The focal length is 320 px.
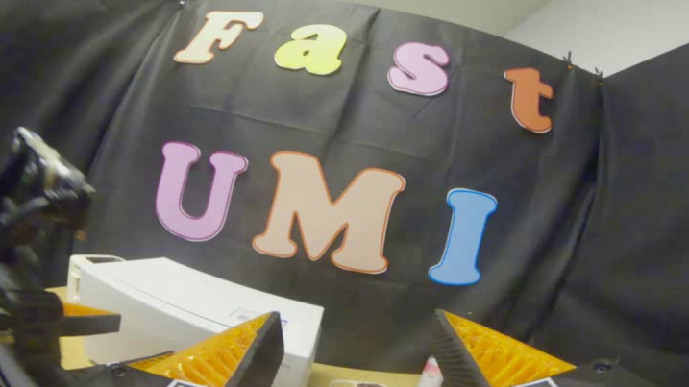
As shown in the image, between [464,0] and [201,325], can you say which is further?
[464,0]

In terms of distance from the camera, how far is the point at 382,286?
805 millimetres

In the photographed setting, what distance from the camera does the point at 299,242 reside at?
0.812 meters

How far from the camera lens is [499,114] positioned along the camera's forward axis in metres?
0.906

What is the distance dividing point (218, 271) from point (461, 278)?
695mm

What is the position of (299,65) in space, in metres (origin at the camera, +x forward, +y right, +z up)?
(0.932, -0.155, 0.479)

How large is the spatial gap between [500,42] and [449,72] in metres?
0.343

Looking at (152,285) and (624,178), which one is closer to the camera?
(152,285)

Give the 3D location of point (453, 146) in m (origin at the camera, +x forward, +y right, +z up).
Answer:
(0.882, 0.329, 0.162)

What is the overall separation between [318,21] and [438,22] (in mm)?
470

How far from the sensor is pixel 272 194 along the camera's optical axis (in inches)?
32.89

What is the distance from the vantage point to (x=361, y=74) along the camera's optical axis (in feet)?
3.048

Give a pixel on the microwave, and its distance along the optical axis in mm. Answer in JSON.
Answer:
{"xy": [196, 308], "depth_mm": 444}

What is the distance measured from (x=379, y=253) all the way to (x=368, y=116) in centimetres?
45.4

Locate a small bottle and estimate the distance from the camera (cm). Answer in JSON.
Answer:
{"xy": [430, 377], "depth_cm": 63.2}

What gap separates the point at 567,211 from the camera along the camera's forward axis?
2.760ft

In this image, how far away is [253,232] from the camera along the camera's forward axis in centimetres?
81.5

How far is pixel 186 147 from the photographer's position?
2.793 feet
